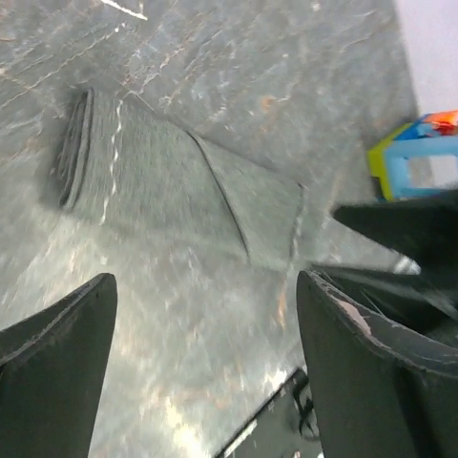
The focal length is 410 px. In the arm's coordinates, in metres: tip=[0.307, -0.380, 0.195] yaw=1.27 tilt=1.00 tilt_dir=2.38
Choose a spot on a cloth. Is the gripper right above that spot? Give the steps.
Cloth: at (151, 181)
Spot straight below the gripper: (66, 250)
Offset right in the picture ~ 0.055 m
Offset up in the picture ~ 0.049 m
Picture right, in the arm's axes = (cos(yaw), sin(yaw)) = (cos(1.27), sin(1.27)) = (0.296, 0.955)
Picture up, in the arm's axes = (-sin(yaw), cos(yaw)) = (-0.955, 0.296)
Move = offset right * picture right + offset up * picture up = 0.055 * (0.296, 0.955) + 0.049 * (-0.955, 0.296) = (-0.031, 0.067) m
New position = tip + move = (0.307, -0.380) + (-0.031, 0.067) = (0.276, -0.313) m
Distance to move = sqrt((-0.031)**2 + 0.067**2) = 0.074 m
Lined up (within 0.02 m)? 0.074 >= 0.02, so no
